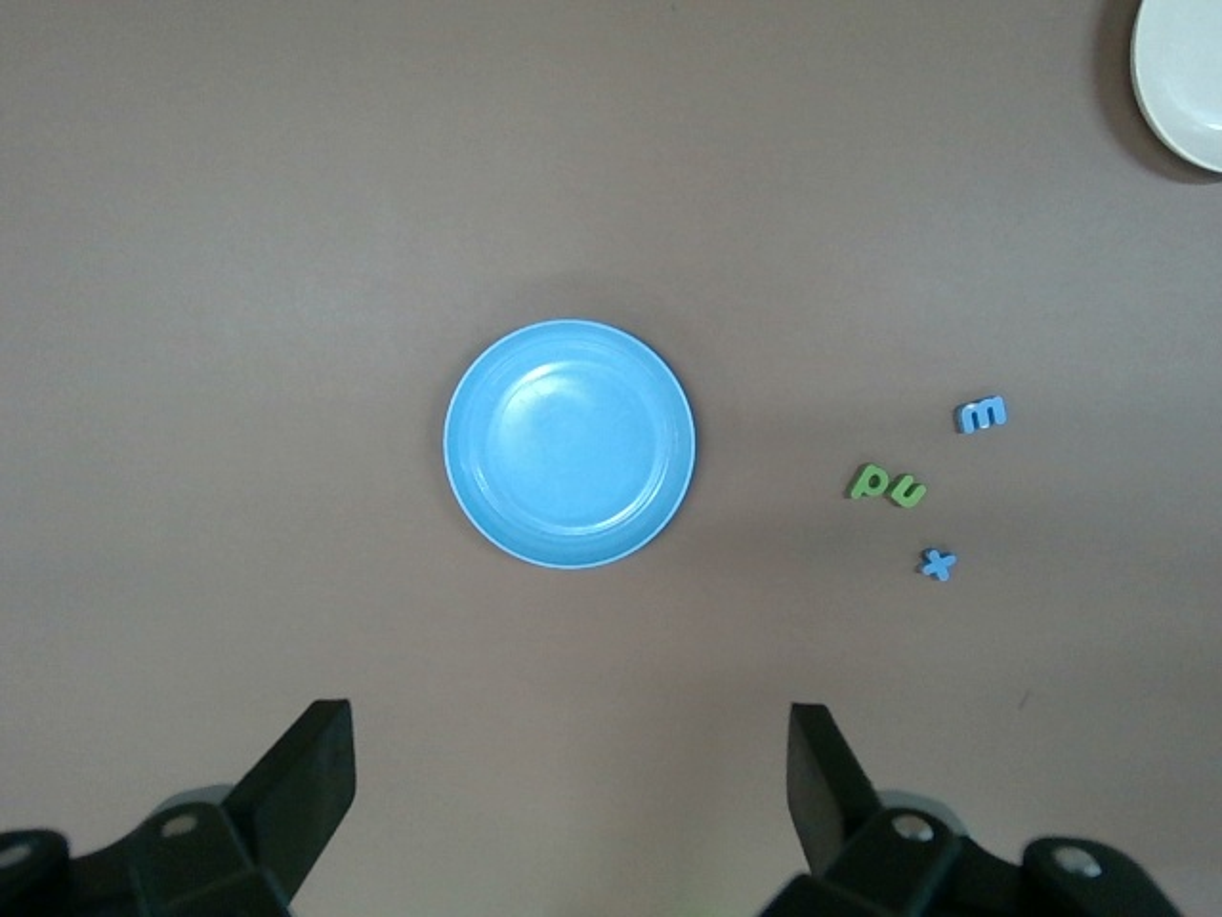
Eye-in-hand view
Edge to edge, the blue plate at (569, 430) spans 19.8 cm.
